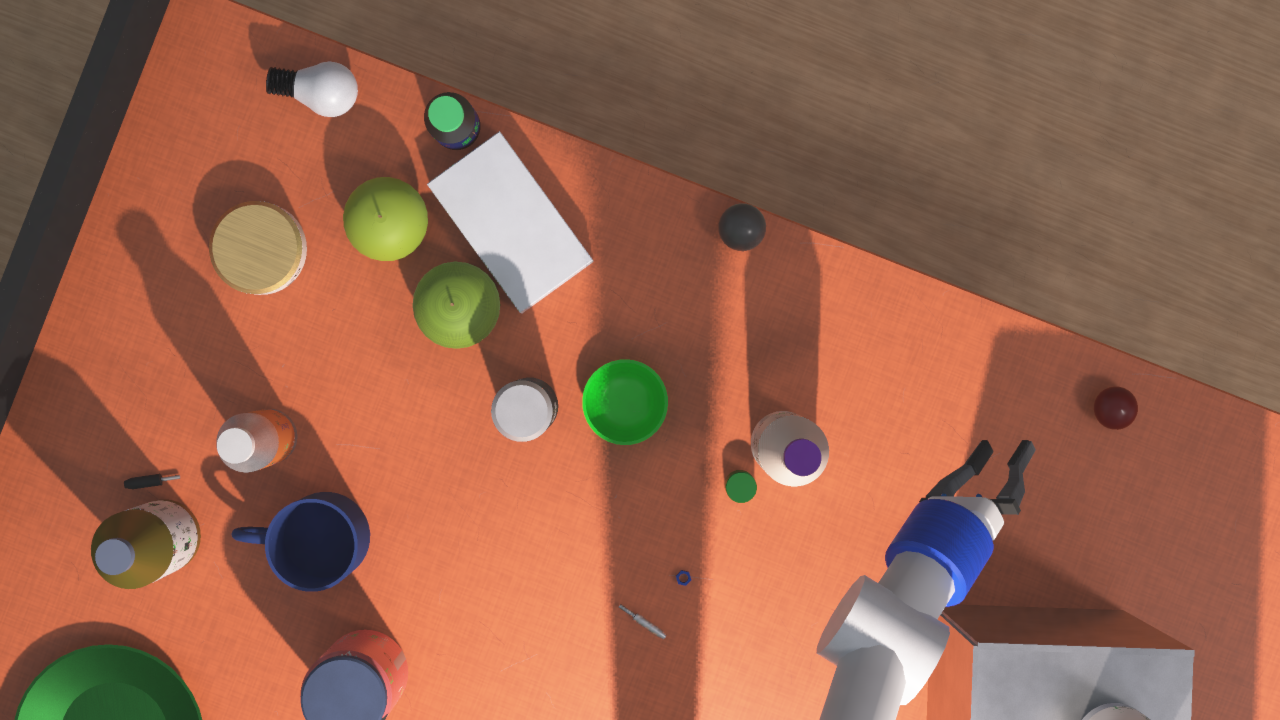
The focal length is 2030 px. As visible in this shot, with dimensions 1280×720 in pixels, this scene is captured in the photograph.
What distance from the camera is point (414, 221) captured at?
182.2 cm

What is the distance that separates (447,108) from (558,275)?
18.6 centimetres

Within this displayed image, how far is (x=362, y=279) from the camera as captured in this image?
1.882 metres

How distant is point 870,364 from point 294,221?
1.790ft

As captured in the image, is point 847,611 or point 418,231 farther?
point 418,231

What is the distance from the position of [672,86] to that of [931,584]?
133.1 centimetres

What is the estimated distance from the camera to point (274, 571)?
1801 mm

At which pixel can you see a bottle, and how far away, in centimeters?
(790, 448), 165.3 centimeters

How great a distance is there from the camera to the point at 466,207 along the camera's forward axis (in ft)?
6.056

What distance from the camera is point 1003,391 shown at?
188.4 centimetres

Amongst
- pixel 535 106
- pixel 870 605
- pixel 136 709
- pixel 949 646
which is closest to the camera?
pixel 870 605

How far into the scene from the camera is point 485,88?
9.050 feet

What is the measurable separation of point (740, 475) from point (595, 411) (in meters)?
0.146

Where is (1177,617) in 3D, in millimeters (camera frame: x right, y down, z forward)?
(499, 239, 1886)

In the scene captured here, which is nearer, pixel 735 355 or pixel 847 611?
pixel 847 611

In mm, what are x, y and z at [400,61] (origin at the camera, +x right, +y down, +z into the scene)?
(-325, -405, 2758)

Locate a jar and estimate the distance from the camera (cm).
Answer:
(355,679), 173.6 cm

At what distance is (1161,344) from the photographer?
2.763m

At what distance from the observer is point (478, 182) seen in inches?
72.66
